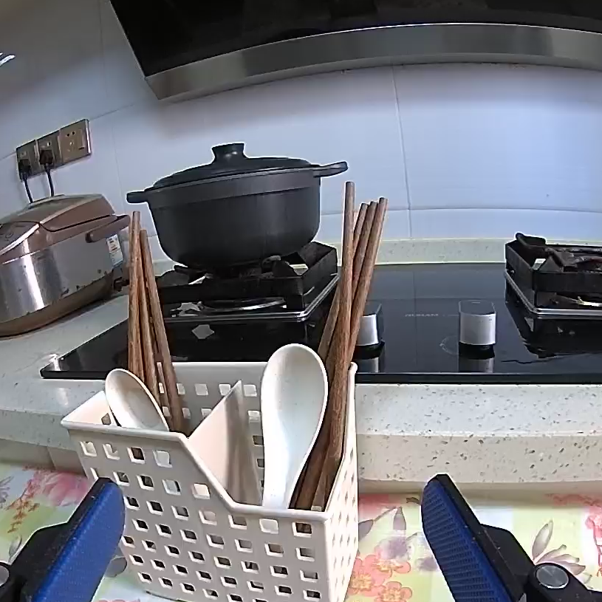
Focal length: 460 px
Relative to the camera, the white slotted utensil holder at (202, 548) sits at a depth of 24.2 centimetres.
The span of the white spoon at (292, 381) from edge to edge is 3.1 centimetres.
The white spoon at (292, 381) appears at a camera distance of 23.9 centimetres.
Of the metal rice cooker at (50, 258) and the black pot at (235, 211), nearest the camera position is the black pot.
The longest visible dimension of the white spoon at (292, 381) is 7.5 centimetres.
